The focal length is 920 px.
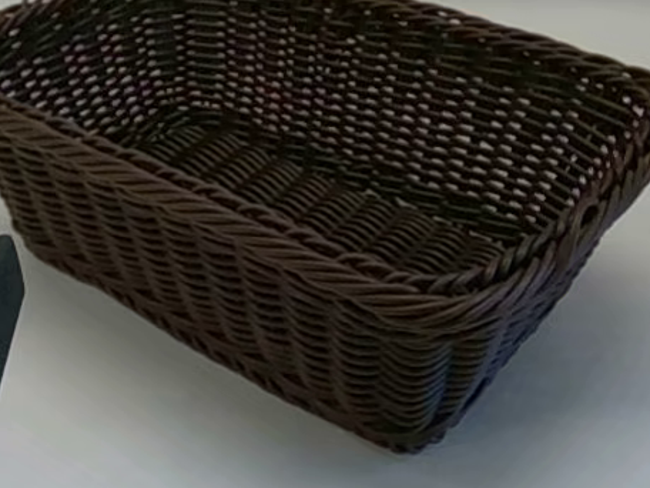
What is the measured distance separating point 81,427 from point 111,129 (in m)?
0.192

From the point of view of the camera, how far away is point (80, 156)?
342 millimetres

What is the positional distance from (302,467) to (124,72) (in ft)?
0.827

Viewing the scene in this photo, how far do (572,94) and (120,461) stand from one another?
24.2cm

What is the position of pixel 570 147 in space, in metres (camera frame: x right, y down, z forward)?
(0.106, -0.041, 0.408)

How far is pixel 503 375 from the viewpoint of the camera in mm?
380

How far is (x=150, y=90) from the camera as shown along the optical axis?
1.664ft

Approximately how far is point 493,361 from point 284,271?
0.094m

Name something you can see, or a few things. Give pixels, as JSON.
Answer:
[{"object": "dark basket", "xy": [297, 194]}]

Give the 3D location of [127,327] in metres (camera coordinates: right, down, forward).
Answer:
(-0.088, 0.037, 0.402)

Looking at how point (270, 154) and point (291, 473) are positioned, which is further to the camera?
point (270, 154)

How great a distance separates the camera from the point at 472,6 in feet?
2.328

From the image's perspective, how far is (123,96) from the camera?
495 mm

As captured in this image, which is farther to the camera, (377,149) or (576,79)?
(377,149)

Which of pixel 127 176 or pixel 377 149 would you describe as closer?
pixel 127 176

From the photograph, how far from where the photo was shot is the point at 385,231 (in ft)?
1.462

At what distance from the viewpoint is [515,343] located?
363 mm

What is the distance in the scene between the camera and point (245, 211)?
308 millimetres
